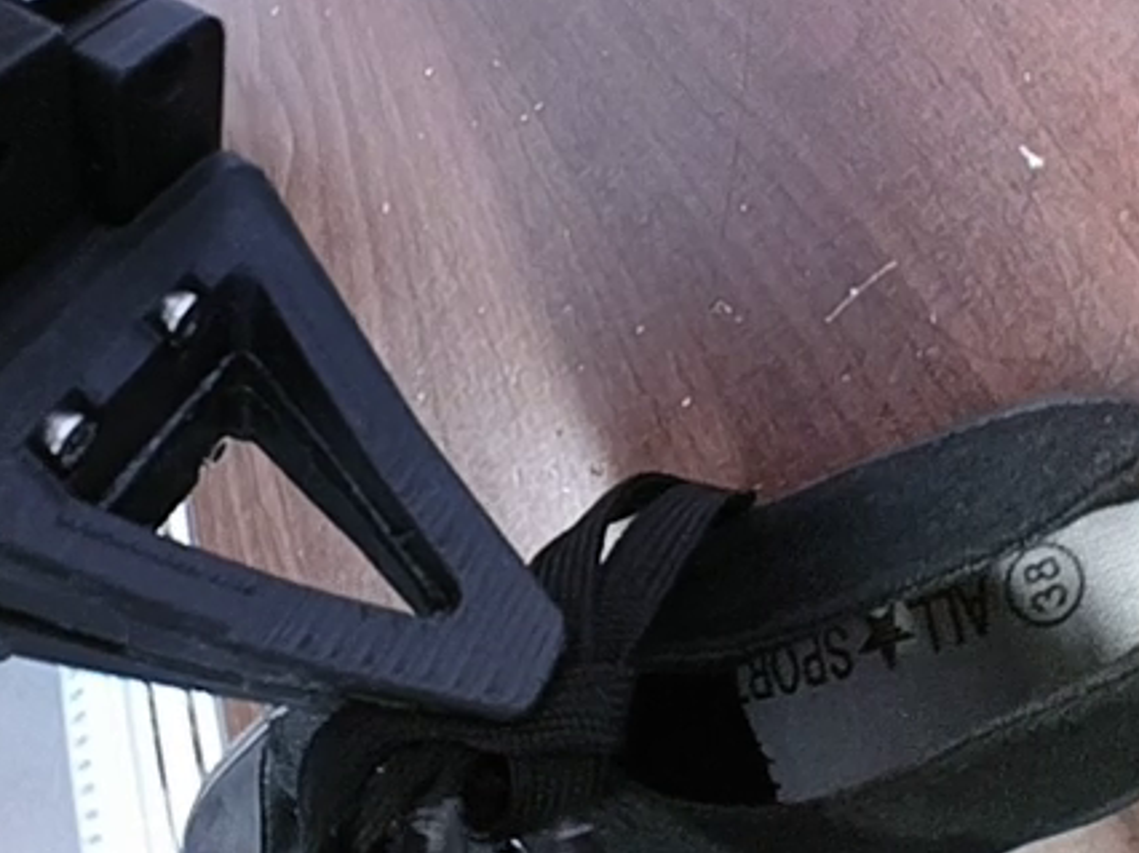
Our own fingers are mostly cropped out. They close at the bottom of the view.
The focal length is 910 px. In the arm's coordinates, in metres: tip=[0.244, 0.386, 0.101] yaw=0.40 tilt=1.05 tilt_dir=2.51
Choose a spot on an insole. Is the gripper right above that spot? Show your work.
Insole: at (875, 693)
Going straight down, the gripper lands at: (631, 825)
Gap right in the image: about 0.022 m
Gap up in the image: about 0.016 m
Image right, in the arm's axes = (cos(yaw), sin(yaw)) = (cos(0.40), sin(0.40)) = (0.921, 0.389)
Image up, in the arm's axes = (-sin(yaw), cos(yaw)) = (-0.389, 0.921)
Move = gap right * image right + gap up * image up = 0.022 * (0.921, 0.389) + 0.016 * (-0.389, 0.921) = (0.014, 0.023) m
Goal = tip + move = (0.244, 0.386) + (0.014, 0.023) = (0.258, 0.409) m
Distance to move = sqrt(0.014^2 + 0.023^2) = 0.027 m
Lined up (within 0.02 m)? 0.027 >= 0.02, so no
